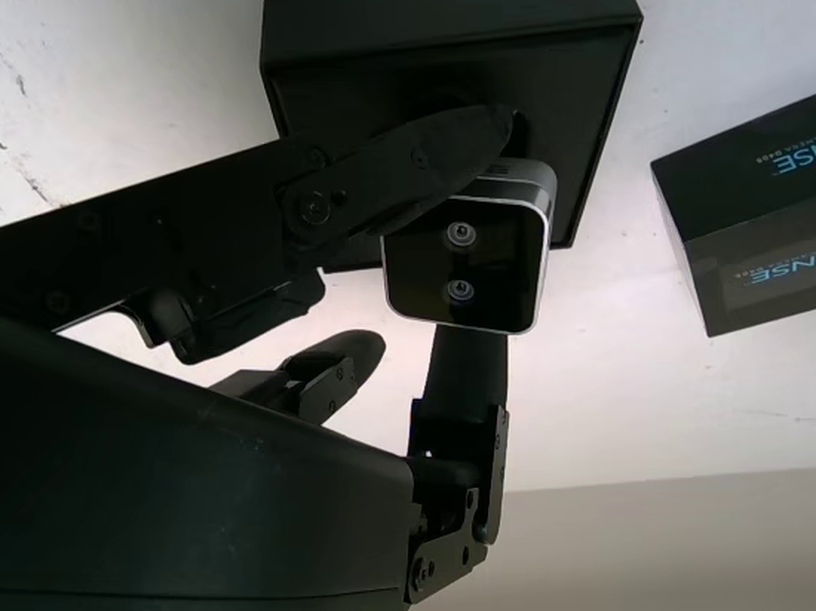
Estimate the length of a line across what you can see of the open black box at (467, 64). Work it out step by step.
Physical span ≈ 9.1 cm
Endpoints: (264, 0), (615, 111)
Apparent span = √((615 - 264)² + (111 - 0)²) = 368 px
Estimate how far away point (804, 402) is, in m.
0.452
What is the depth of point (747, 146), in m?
0.192
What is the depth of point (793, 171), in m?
0.181
